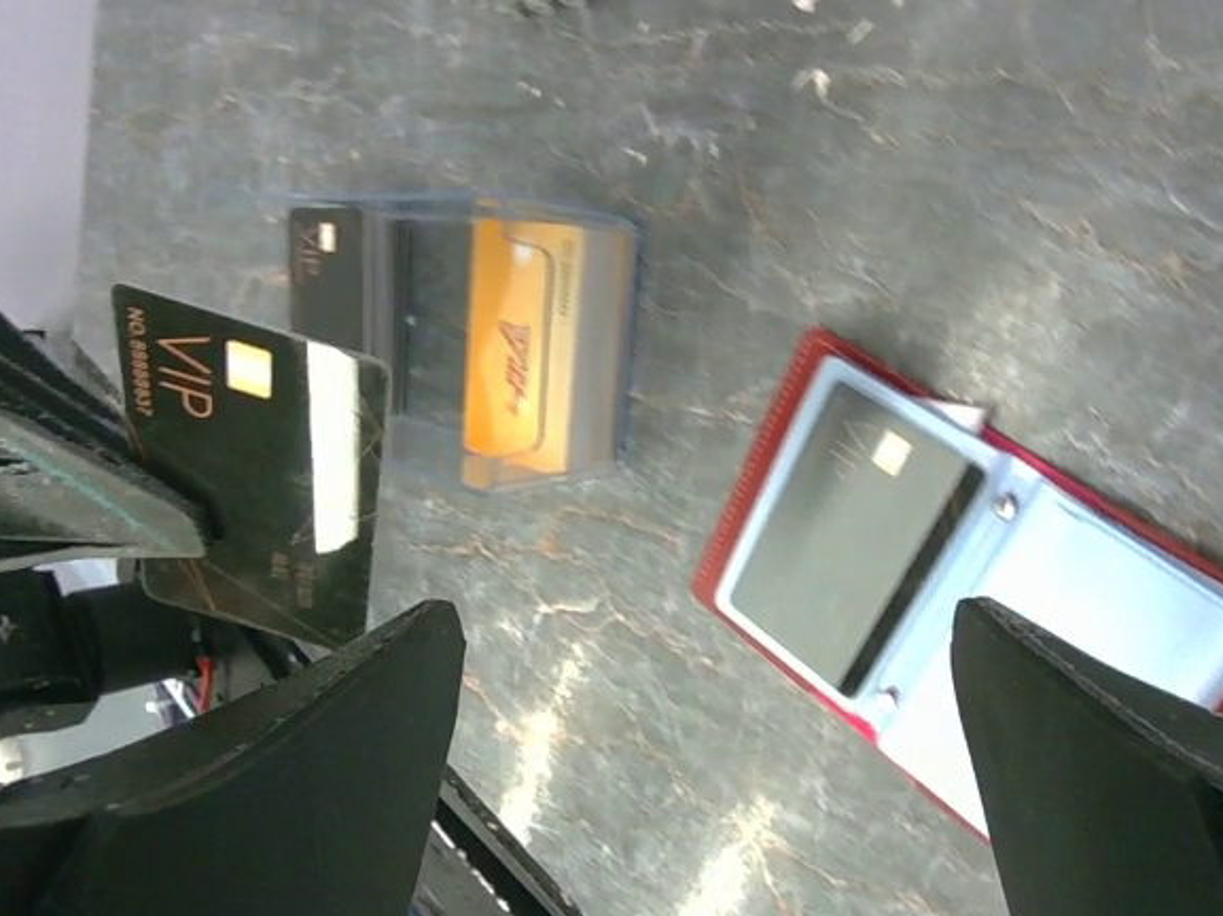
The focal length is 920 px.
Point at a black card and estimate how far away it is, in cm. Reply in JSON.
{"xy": [253, 401], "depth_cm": 18.4}
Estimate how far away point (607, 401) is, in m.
0.33
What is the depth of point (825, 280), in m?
0.28
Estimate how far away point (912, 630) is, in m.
0.27
